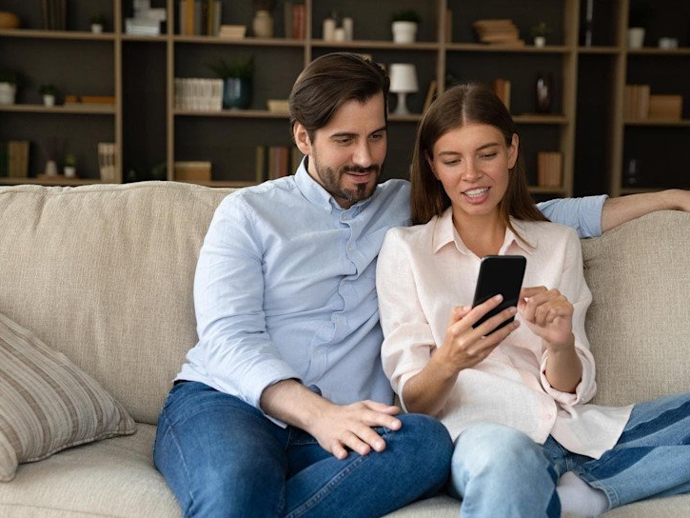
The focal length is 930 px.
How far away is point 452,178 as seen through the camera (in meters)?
1.82

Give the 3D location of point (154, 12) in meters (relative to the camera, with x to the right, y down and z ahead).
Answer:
(-1.06, -1.37, 5.24)

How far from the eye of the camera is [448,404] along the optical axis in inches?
66.8

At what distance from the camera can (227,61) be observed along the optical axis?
17.9 feet

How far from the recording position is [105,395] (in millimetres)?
1819

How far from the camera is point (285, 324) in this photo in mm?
1828

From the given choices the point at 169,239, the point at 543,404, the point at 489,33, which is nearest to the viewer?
the point at 543,404

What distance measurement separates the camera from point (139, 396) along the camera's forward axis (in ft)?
6.37

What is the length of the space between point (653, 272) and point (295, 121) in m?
0.83

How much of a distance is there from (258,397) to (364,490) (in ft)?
0.90

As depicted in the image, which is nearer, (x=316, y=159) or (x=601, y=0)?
(x=316, y=159)

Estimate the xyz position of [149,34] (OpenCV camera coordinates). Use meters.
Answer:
(-1.08, -1.24, 5.18)

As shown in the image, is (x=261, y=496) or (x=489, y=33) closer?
(x=261, y=496)

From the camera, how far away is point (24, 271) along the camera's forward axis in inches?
77.8

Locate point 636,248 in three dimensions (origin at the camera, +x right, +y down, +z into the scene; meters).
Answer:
(0.63, -0.02, 2.00)

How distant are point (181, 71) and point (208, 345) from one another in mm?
3978

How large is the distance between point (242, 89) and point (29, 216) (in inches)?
132

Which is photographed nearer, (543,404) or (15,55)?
(543,404)

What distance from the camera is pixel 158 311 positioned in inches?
77.5

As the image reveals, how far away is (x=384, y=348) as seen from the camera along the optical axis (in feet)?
5.71

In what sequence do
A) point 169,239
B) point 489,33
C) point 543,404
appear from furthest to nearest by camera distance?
point 489,33, point 169,239, point 543,404

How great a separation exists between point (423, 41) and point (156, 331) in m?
3.97

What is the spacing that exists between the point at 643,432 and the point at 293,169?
12.9ft
